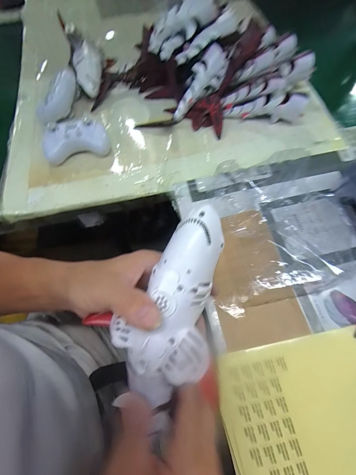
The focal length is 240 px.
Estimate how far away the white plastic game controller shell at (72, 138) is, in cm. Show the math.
Edges: (42, 147), (107, 134)
Physical span ≈ 11.9 cm
Apparent span = sqrt((107 - 42)^2 + (147 - 134)^2) = 66 px
Depth = focal length * physical span / apparent span = 240 * 11.9 / 66 = 43.3 cm
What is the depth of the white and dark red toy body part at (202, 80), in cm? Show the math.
Edges: (225, 52), (173, 116)
Physical span ≈ 15.7 cm
Apparent span = sqrt((225 - 173)^2 + (116 - 52)^2) = 82 px
Depth = focal length * physical span / apparent span = 240 * 15.7 / 82 = 46.0 cm
